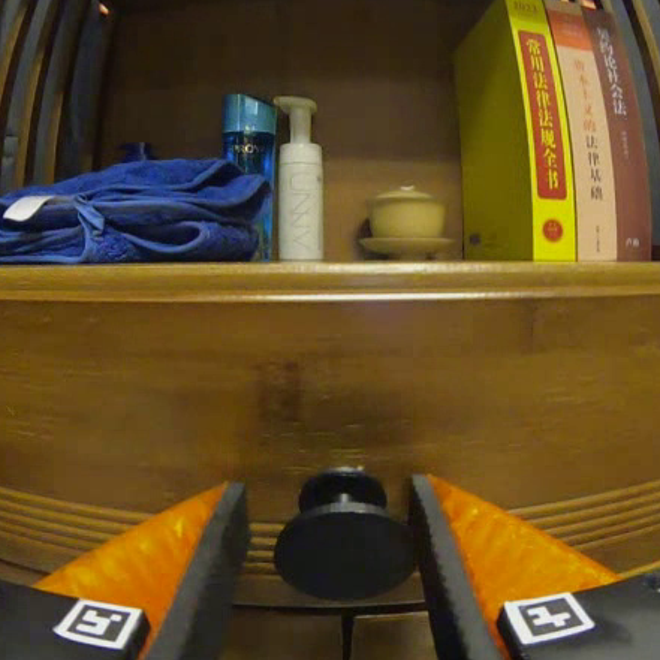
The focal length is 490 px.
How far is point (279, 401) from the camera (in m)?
0.161
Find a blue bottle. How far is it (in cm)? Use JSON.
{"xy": [247, 114], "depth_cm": 44.6}
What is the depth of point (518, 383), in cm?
16.1
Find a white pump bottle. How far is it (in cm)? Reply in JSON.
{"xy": [300, 156], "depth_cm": 47.7}
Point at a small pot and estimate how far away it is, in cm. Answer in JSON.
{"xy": [407, 216], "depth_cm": 45.0}
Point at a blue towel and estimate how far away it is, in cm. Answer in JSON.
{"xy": [147, 211], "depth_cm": 26.7}
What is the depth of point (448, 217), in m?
0.525
